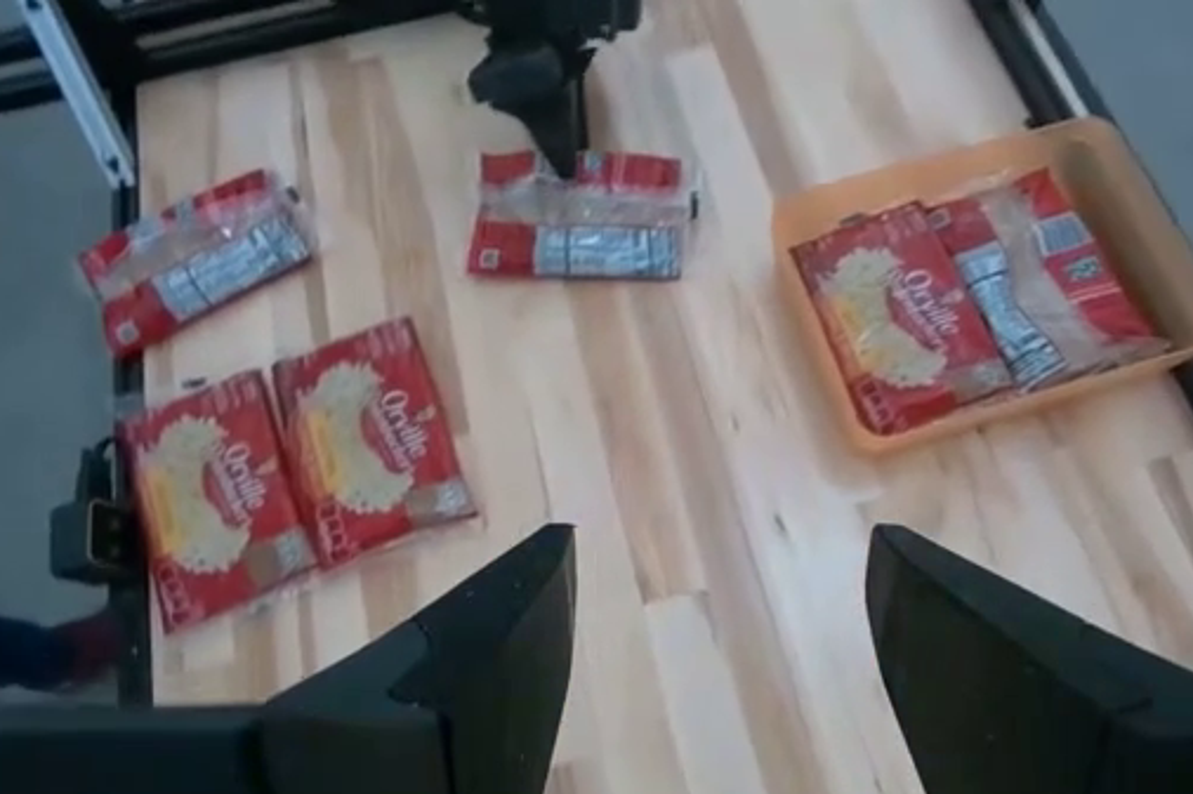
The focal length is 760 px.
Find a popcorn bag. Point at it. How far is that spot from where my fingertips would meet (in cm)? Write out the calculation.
Where the fingertips would meet: at (722, 556), depth ~ 10.9 cm
Popcorn bag: at (227, 538), depth ~ 49.7 cm
Ahead = object depth - fingertip depth = 49.7 - 10.9 = 38.8 cm
Right of the fingertips ~ -28.7 cm
Down from the fingertips ~ 5.5 cm
Total distance = sqrt(ahead**2 + right**2 + down**2) = sqrt(38.8**2 + (-28.7)**2 + 5.5**2) = 48.6 cm
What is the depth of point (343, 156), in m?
0.623
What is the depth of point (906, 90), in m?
0.632
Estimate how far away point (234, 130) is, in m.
0.638
